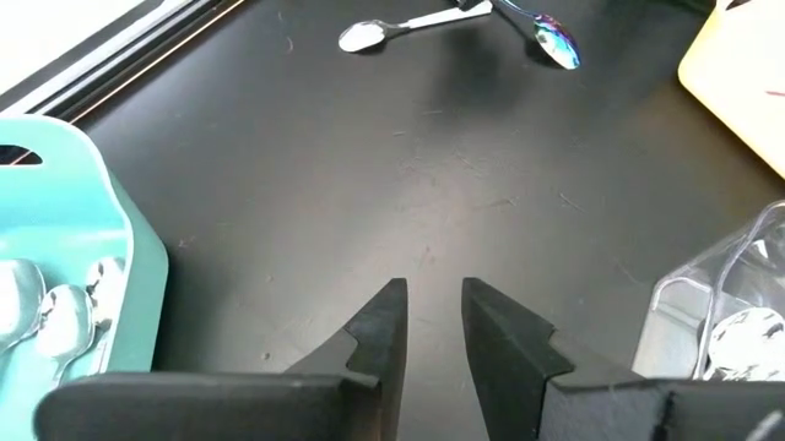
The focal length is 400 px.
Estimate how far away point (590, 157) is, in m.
0.367
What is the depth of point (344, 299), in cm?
30.1
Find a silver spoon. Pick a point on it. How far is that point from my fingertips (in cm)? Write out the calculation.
Where the fingertips would meet: at (432, 293), depth ≈ 11.0 cm
Silver spoon: at (22, 288), depth ≈ 26.8 cm
Ahead = object depth - fingertip depth = 26.8 - 11.0 = 15.8 cm
Right of the fingertips ≈ -26.5 cm
Down from the fingertips ≈ 2.5 cm
Total distance = √(ahead² + right² + down²) = √(15.8² + (-26.5)² + 2.5²) = 31.0 cm
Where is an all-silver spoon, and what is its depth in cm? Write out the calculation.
Position in the image: (66, 335)
Opposite edges: (65, 286), (65, 373)
Size in the image = 373 - 286 = 87 px
True size ≈ 5.9 cm
Distance from the camera = focal length · true size / size in the image = 400 · 5.9 / 87 = 27.1 cm
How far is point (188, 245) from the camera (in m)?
0.313
